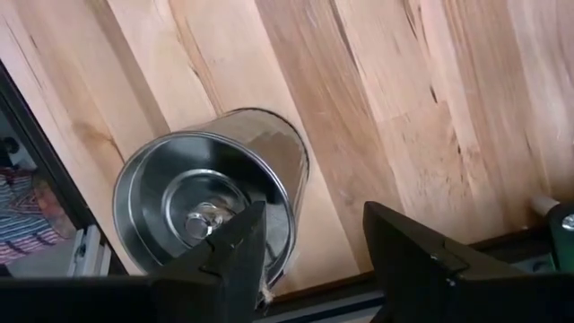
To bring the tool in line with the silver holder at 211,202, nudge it left.
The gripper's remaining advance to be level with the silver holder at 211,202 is 0.008 m.
